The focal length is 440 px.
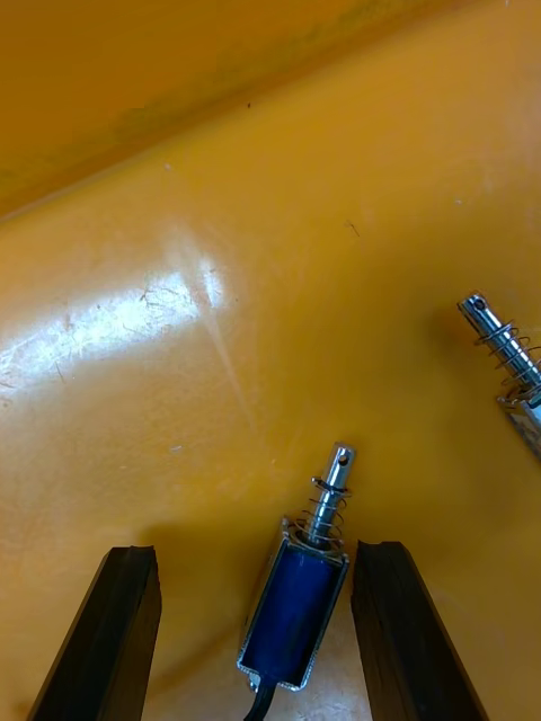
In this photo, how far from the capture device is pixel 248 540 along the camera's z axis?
0.346 ft

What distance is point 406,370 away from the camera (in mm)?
103

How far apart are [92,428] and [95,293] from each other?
1.28 inches

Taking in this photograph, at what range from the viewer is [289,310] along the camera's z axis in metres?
0.104

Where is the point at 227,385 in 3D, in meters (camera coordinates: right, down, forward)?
(-0.008, 0.009, 0.105)

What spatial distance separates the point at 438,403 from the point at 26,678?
12.1cm

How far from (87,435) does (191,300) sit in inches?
1.62

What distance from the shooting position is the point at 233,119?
10.3 centimetres

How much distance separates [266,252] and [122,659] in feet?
0.276

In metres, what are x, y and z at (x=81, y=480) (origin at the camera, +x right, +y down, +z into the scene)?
(-0.043, 0.032, 0.107)

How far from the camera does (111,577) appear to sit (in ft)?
0.287

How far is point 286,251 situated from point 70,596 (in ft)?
0.325

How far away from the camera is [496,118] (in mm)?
101

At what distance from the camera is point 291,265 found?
104 millimetres

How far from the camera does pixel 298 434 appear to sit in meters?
0.105

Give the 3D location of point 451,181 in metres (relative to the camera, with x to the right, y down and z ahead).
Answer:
(0.044, -0.039, 0.102)

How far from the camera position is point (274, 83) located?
10.2 centimetres

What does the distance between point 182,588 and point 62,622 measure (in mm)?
31
